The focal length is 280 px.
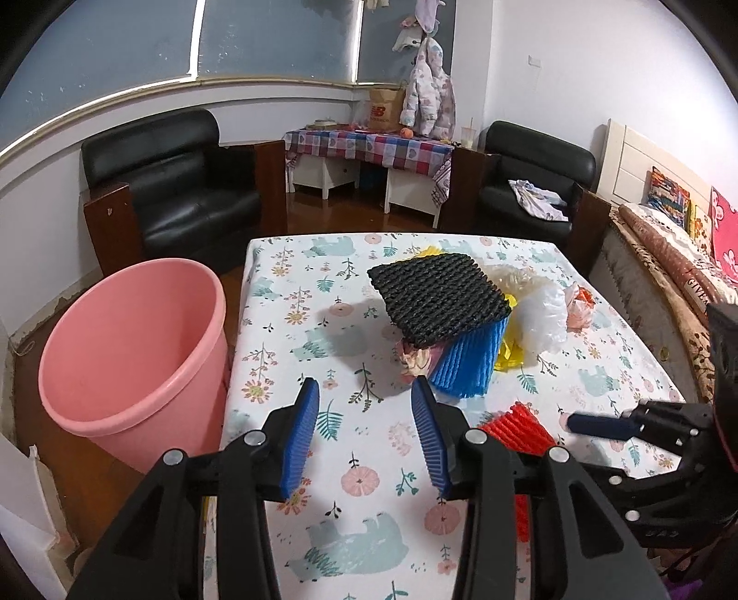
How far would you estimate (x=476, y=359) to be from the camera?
20.6 cm

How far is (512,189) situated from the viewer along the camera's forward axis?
1360mm

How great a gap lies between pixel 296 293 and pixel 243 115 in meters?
1.887

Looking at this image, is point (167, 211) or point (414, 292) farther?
point (167, 211)

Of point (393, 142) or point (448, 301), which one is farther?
point (393, 142)

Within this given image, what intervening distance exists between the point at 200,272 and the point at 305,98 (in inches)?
88.96

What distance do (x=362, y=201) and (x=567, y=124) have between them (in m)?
1.693

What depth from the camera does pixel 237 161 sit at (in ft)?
3.456

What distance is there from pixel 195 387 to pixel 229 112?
1.935 metres

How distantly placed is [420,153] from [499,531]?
1730 millimetres

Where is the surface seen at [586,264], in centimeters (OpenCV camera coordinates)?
(115.7, -25.8, 116.5)

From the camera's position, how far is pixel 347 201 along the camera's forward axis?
2.030m

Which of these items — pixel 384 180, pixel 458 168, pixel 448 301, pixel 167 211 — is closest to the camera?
pixel 448 301

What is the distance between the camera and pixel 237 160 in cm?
104.7

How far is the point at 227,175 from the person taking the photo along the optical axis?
1.131 meters

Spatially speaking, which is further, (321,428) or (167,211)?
(167,211)

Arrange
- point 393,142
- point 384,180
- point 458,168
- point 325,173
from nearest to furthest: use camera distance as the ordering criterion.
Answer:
point 458,168 → point 393,142 → point 325,173 → point 384,180

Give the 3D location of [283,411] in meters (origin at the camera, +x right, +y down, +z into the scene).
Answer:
(-0.030, 0.035, 0.095)

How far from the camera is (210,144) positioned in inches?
47.13

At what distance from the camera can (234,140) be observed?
58.57 inches

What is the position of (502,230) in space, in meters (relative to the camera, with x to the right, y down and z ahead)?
(0.726, -0.447, 1.358)

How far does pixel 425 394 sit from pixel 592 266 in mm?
1599

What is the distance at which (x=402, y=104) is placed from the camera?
1.585 metres
